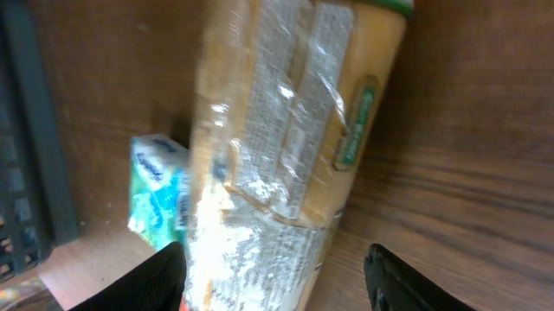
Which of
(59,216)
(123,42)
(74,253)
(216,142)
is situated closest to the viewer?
(216,142)

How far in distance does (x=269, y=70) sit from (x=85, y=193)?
336 mm

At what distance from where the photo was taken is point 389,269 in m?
0.075

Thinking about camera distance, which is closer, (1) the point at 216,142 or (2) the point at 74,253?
(1) the point at 216,142

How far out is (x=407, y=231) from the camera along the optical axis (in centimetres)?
11.5

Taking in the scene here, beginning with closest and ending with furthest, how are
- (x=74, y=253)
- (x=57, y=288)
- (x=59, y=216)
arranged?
(x=59, y=216)
(x=74, y=253)
(x=57, y=288)

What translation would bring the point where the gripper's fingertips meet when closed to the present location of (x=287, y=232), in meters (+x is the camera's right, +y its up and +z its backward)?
(0.005, 0.004, -0.016)

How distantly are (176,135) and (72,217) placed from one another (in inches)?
10.97

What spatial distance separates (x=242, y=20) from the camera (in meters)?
0.100

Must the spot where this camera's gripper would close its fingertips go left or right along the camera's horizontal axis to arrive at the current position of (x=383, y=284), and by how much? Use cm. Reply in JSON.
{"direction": "right", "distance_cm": 3.1}

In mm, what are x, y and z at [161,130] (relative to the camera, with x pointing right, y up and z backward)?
(-85, 18, -211)

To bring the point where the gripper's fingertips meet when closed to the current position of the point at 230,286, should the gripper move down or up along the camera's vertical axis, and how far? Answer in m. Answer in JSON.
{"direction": "down", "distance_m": 0.027}

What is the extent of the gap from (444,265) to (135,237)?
0.866 ft

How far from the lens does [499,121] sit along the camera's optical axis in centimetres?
9.0

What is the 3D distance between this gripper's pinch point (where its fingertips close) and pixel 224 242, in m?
0.037

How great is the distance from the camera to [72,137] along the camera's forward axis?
329 millimetres

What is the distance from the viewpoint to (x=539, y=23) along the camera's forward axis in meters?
0.081

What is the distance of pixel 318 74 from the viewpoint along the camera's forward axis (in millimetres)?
91

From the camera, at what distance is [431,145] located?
0.104m

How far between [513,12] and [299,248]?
0.106 metres

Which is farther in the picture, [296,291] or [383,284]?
[296,291]

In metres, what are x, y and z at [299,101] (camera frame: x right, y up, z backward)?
(0.009, 0.018, -0.096)

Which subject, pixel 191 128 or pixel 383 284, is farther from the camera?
pixel 191 128

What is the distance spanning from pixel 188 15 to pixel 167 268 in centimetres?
15.1

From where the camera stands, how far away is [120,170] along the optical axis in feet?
0.871

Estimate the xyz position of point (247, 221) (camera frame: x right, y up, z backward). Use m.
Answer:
(-0.011, -0.028, -0.116)

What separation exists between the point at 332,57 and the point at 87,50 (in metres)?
0.270
